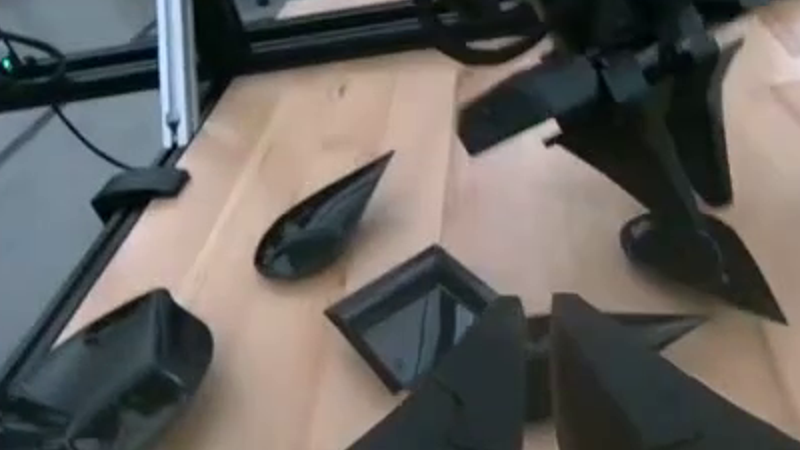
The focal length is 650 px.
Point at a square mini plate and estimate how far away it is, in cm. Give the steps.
Location: (409, 315)
Edges: (360, 355), (463, 267)
Size in the image = √((463 - 360)² + (355 - 267)²) = 135 px
True size ≈ 6.1 cm
Distance = focal length × true size / size in the image = 650 × 6.1 / 135 = 29.4 cm
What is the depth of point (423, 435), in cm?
6.1
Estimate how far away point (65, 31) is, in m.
3.187
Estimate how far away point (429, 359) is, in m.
0.267
